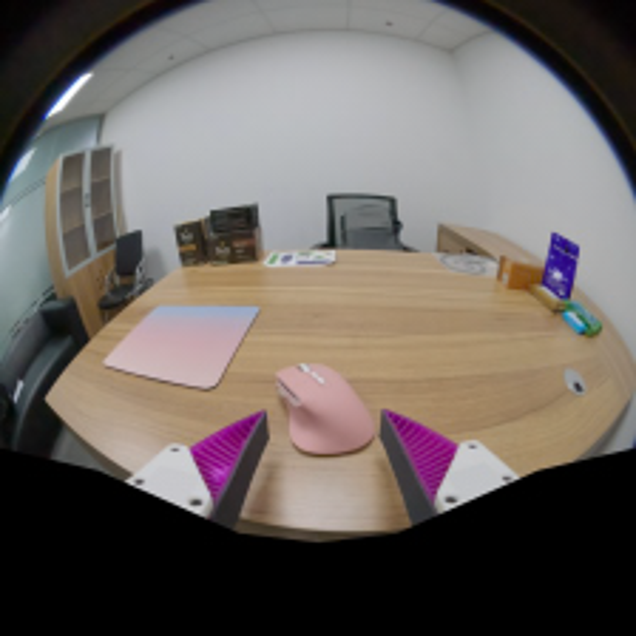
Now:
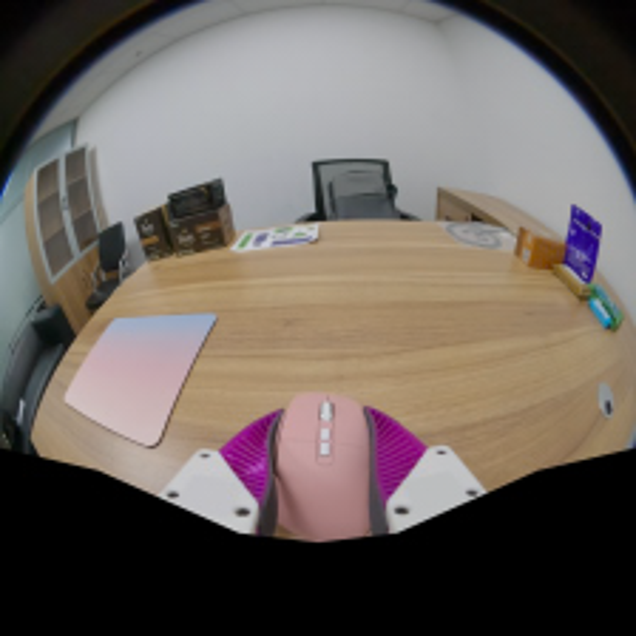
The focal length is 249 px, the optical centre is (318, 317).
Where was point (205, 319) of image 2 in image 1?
[250, 309]
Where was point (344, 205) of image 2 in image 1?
[354, 237]
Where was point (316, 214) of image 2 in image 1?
[328, 243]
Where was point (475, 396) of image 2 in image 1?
[449, 362]
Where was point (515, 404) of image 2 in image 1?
[481, 371]
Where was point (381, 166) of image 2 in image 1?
[389, 202]
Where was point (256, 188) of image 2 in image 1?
[273, 215]
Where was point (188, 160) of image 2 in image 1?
[211, 180]
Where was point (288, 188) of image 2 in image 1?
[302, 218]
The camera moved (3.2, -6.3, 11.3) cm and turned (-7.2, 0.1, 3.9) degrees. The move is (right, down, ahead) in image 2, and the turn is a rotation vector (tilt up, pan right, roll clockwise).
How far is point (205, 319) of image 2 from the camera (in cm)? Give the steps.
In image 1: (250, 309)
Lens distortion: too large to triangulate
Depth by eye ≈ 32.5 cm
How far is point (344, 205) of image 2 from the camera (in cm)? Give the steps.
In image 1: (354, 237)
Lens distortion: too large to triangulate
Depth by eye ≈ 108.4 cm
